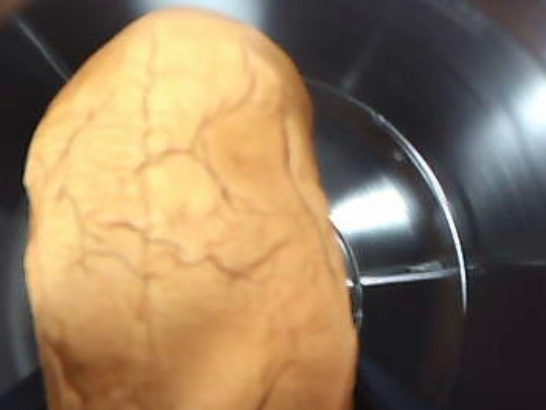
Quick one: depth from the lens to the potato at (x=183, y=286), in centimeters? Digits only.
9.4
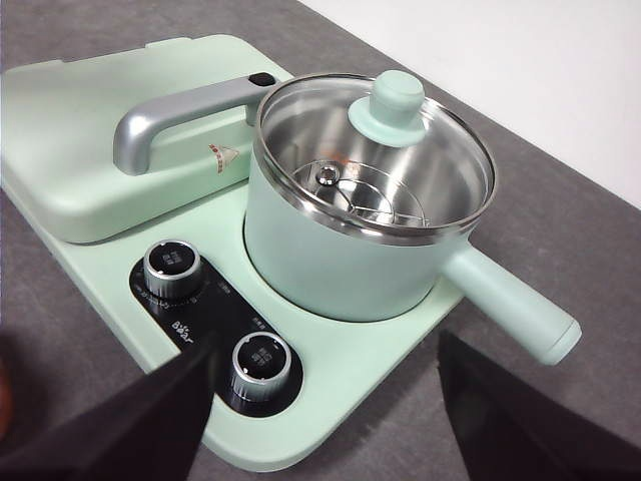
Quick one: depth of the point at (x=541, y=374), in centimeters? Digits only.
37.9
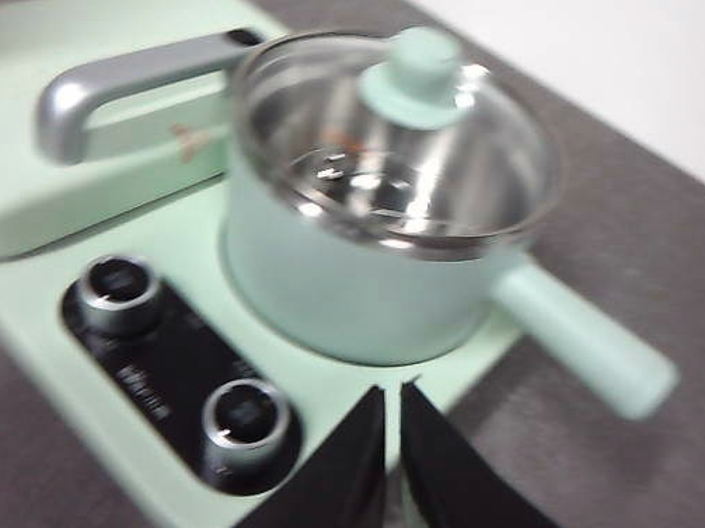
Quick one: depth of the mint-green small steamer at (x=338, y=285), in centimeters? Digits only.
27.1
